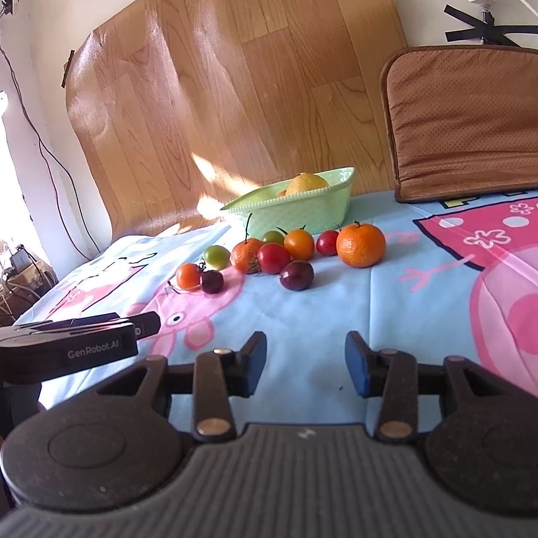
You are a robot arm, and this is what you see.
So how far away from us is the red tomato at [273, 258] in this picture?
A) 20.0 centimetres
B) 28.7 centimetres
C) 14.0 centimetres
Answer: B
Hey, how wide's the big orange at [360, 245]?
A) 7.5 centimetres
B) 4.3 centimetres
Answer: B
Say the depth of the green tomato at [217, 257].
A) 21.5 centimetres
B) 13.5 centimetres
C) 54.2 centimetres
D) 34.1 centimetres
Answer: D
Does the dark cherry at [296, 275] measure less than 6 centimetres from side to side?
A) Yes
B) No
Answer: A
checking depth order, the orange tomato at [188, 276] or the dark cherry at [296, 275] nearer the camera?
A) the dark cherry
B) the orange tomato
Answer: A
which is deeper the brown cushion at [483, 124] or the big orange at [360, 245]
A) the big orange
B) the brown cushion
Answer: B
